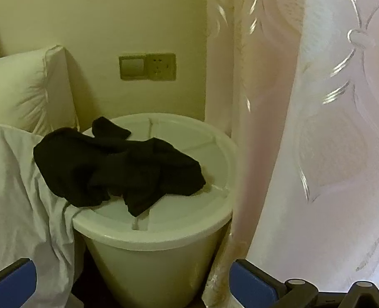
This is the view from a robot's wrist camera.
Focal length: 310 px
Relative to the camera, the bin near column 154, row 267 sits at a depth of 76.9 cm.
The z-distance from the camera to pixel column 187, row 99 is 109.0 cm.
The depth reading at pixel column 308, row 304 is 7.8 cm.
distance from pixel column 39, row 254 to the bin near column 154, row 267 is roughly 29.7 cm
